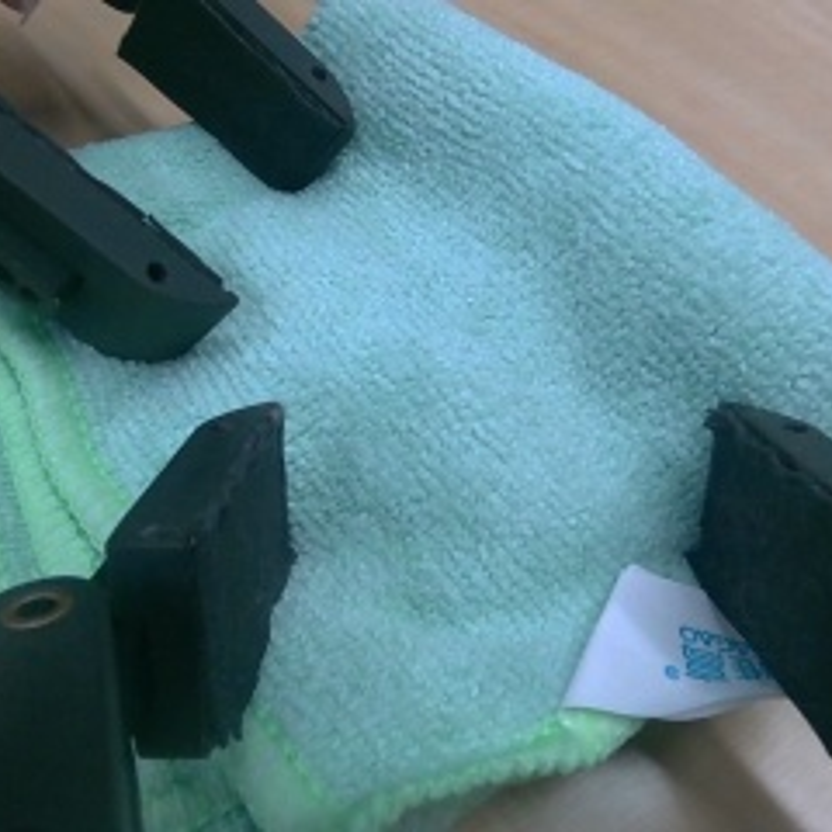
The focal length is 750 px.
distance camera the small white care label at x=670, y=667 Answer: 0.081 meters
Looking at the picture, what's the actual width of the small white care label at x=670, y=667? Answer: 0.020 meters
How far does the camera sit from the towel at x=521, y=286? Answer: 0.109 meters
